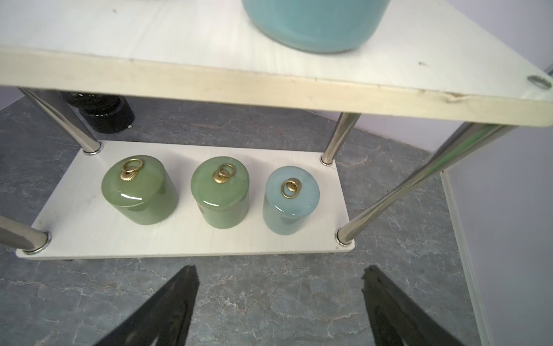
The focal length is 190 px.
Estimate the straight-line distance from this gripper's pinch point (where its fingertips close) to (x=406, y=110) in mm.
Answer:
103

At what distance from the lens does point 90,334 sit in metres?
0.279

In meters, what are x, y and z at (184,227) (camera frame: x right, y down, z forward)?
(-0.152, 0.090, 0.316)

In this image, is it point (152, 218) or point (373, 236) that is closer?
point (152, 218)

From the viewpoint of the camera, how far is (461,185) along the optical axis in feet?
1.804

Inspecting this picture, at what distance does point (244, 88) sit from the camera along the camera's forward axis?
84 millimetres

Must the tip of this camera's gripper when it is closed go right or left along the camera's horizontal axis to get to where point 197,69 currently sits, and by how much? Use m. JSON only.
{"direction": "left", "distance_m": 0.032}

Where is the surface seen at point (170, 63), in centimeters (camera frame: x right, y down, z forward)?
(-4.2, -3.8, 7.5)

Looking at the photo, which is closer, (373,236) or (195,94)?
(195,94)

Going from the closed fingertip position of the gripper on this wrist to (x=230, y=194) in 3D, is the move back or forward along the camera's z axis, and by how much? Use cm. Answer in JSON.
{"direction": "forward", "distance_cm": 16.8}

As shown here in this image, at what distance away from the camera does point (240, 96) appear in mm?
86

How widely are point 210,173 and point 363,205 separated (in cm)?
37.2

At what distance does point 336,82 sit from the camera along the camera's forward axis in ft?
0.281

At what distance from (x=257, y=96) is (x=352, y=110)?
48mm

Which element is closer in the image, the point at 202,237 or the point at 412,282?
the point at 202,237

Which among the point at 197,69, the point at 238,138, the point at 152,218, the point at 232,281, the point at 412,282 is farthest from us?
the point at 238,138

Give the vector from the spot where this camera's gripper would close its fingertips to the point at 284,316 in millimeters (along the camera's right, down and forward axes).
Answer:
(11, 183, 232)

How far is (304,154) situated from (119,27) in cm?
38.1

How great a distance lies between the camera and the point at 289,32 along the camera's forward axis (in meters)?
0.090

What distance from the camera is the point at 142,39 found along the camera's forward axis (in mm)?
81

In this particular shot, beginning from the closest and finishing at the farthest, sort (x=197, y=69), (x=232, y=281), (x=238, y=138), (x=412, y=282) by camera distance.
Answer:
(x=197, y=69) < (x=232, y=281) < (x=412, y=282) < (x=238, y=138)

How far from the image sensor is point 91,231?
0.291 m

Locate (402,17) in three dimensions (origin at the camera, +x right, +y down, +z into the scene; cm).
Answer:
(9.5, -10.8, 14.8)

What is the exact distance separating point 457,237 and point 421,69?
551 millimetres

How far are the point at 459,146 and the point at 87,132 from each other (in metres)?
0.502

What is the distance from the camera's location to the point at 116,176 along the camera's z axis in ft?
0.839

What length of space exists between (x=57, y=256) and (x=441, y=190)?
816 mm
